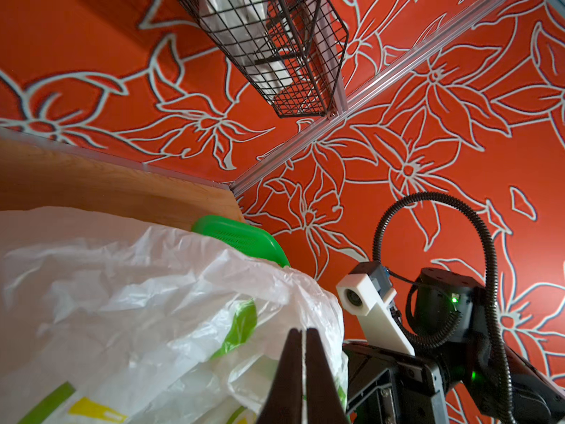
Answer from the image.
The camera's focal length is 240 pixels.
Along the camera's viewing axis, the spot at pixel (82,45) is 11.1 inches out.
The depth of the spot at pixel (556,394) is 7.9 inches.
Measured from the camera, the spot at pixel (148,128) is 16.6 inches away.
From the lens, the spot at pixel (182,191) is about 20.1 inches away.
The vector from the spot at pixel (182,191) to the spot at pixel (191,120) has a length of 5.4 inches.
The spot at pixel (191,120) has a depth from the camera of 17.8 inches.
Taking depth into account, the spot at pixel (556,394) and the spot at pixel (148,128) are 23.8 inches apart.
